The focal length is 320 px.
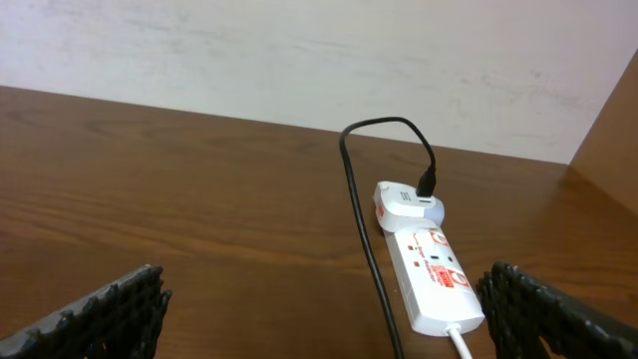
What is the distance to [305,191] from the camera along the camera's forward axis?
426 millimetres

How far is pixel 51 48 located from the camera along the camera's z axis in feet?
1.800

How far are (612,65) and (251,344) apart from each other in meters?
0.731

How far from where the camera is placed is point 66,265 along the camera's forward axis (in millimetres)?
281

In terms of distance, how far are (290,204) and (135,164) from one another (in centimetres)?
21.8

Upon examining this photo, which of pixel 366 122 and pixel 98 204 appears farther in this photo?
pixel 366 122

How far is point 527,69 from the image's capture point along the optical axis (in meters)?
0.569

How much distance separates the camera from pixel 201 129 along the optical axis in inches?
21.45

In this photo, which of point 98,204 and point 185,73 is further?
point 185,73

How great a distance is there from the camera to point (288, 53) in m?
0.557

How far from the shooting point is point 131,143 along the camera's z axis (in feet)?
1.566

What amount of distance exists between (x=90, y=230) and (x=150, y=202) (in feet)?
0.212

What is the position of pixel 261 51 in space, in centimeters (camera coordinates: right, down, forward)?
(-9.3, -21.7, 55.5)

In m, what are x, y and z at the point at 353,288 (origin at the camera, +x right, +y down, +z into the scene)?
(0.035, 0.104, 0.304)

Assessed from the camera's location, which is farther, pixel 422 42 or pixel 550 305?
pixel 422 42

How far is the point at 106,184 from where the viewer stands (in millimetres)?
384

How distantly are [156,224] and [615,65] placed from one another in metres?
0.772

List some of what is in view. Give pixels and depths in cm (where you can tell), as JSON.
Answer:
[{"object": "white adapter", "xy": [404, 199], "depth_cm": 34.6}, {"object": "black cable", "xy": [361, 229]}]
